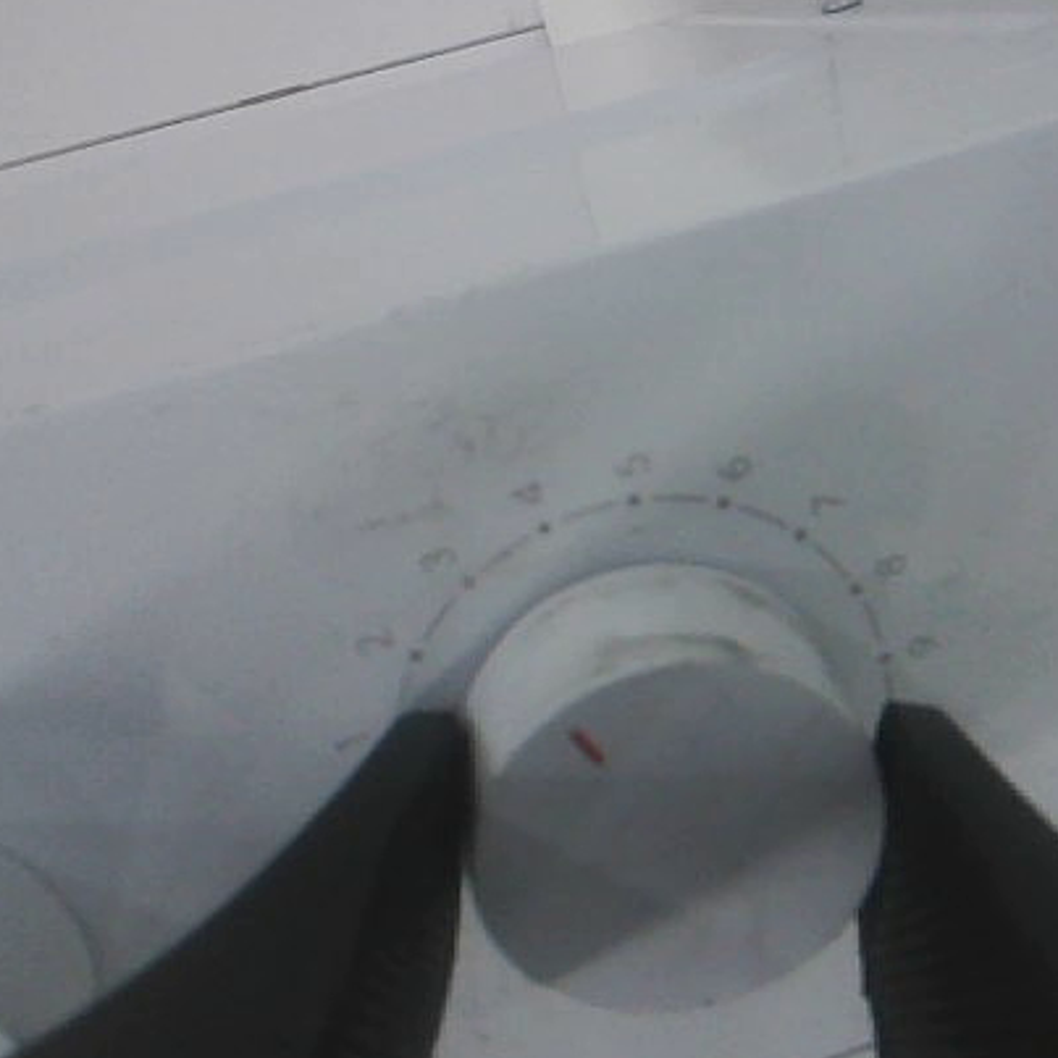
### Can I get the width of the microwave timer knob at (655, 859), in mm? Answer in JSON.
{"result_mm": 34}

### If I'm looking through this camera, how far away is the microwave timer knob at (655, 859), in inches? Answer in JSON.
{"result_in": 4.3}

